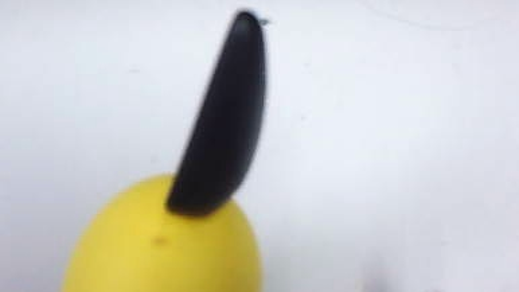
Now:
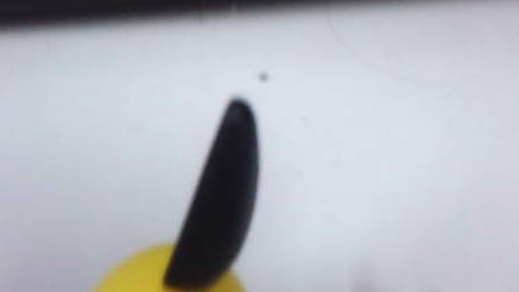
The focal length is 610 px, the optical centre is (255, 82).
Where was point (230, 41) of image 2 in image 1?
out of view
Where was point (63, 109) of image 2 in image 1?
[58, 53]
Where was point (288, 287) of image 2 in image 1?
[291, 230]
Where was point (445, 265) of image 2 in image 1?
[452, 209]
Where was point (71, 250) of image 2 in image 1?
[67, 193]
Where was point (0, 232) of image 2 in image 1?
out of view
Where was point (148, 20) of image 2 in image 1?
out of view
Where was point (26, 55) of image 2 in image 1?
out of view
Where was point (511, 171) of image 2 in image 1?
out of view
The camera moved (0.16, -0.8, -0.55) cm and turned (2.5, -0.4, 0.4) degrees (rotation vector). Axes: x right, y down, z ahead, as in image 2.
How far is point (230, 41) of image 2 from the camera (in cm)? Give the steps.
Match in image 1: out of view, so can't triangulate
Depth ≈ 18.6 cm
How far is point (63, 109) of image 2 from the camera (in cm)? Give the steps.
Match in image 1: (58, 53)
Lens distortion: small
Corrected for the turn = (58, 53) rotated by (-2.5, 0.4, -0.4) degrees = (63, 81)
Parallax in y = 81 - 109 = -28 px
Pixels from centre = 81 - 82 = -1 px
Depth = (focal length × move down - pixels from centre × move ahead) / parallax = (610 × (-0.8) - (-1) × (-0.55)) / (-28) = (-488 - 0.55) / (-28) = -488.55 / (-28) = 17.4 cm
